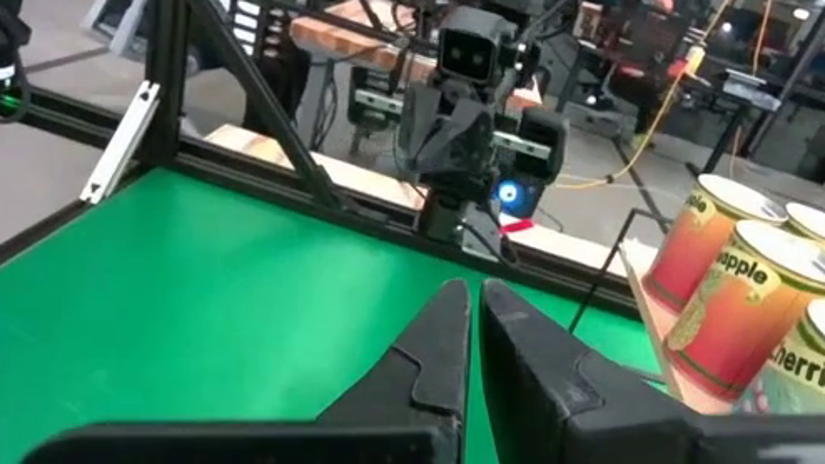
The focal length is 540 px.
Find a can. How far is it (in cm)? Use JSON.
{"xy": [772, 272], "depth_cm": 31.4}
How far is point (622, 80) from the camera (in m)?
4.225
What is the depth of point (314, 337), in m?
0.495
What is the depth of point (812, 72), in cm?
414.8
